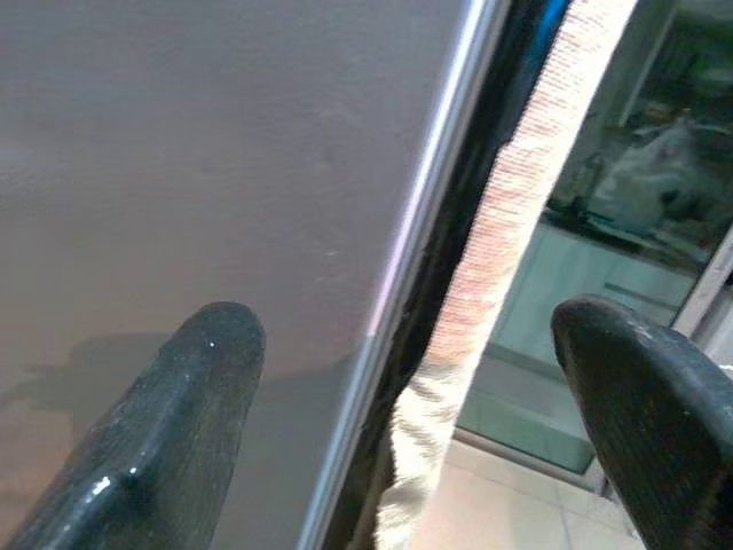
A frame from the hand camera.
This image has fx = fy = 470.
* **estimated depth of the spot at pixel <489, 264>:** 167 mm
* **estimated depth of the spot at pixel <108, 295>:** 198 mm
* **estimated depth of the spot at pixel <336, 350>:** 184 mm
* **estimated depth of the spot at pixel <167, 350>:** 75 mm
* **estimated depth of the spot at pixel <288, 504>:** 216 mm
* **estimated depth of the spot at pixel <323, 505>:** 211 mm
